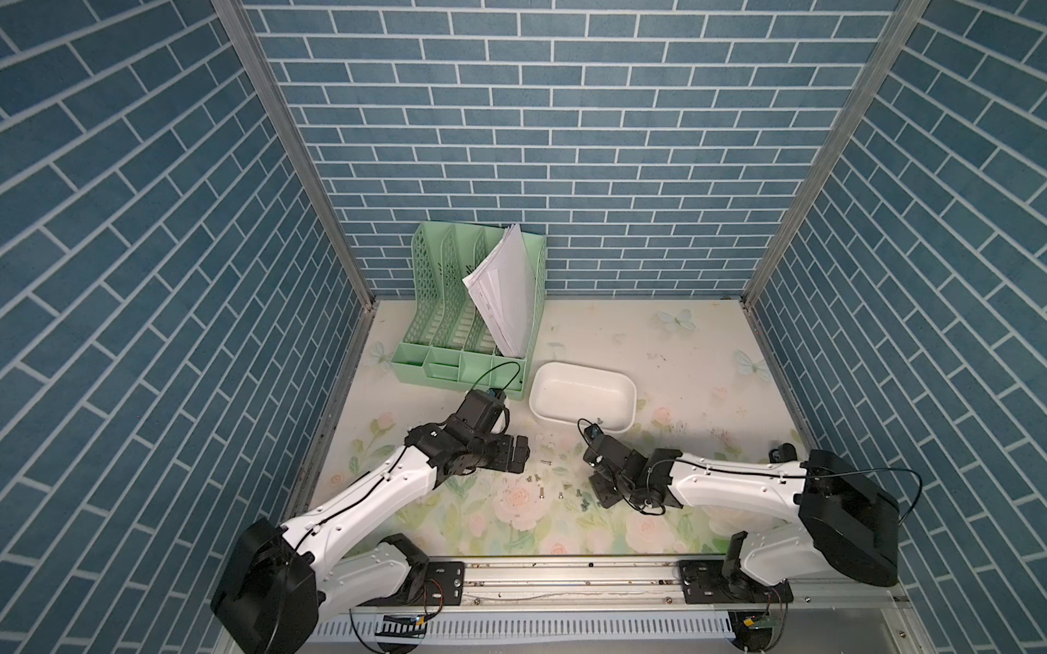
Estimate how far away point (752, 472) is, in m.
0.518
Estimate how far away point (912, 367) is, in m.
0.723
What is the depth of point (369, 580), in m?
0.556
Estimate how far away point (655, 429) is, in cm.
95.7
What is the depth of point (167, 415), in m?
0.595
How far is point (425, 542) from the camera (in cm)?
80.1
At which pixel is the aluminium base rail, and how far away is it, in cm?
(631, 605), 73.4 cm
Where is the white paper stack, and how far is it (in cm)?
(501, 286), 92.3 cm
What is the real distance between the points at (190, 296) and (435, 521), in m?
0.590
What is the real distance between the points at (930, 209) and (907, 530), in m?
0.578
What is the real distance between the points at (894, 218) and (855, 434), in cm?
44.6
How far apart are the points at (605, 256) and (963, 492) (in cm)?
85.4
